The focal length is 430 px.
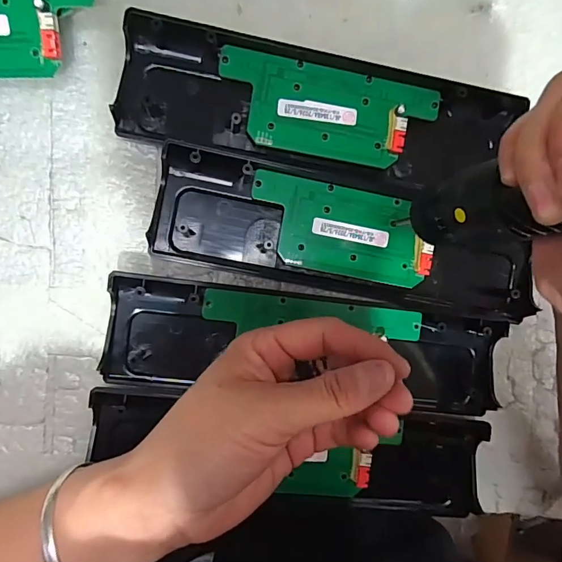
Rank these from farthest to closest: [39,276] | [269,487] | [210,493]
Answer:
1. [39,276]
2. [269,487]
3. [210,493]

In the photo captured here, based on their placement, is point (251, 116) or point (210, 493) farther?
point (251, 116)

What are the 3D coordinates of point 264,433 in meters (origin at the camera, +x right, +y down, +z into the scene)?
(-0.007, 0.060, 0.166)

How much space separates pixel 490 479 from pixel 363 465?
10.3cm

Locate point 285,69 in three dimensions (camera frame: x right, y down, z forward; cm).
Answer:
(0.3, -12.9, 26.0)

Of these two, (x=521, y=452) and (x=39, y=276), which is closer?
(x=39, y=276)

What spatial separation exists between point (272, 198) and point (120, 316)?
11.8cm

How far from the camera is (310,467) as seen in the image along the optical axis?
0.886 ft

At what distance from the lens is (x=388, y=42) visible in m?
0.275

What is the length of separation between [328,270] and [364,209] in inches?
1.77

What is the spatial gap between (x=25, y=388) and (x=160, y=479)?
0.143 meters

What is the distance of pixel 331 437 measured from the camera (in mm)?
203

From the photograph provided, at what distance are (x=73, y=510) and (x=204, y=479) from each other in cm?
6.1

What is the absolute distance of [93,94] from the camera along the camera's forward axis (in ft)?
0.847

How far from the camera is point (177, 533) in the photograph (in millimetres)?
175

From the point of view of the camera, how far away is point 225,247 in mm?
267

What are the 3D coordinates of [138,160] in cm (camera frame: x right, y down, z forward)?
(-8.8, -7.4, 26.2)

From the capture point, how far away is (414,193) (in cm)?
27.6

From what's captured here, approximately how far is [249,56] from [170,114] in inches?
2.32

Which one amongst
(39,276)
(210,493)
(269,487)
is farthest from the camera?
(39,276)

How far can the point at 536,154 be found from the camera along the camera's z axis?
130 millimetres

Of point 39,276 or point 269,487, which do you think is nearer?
point 269,487

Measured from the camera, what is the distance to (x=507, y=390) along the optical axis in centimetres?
29.6
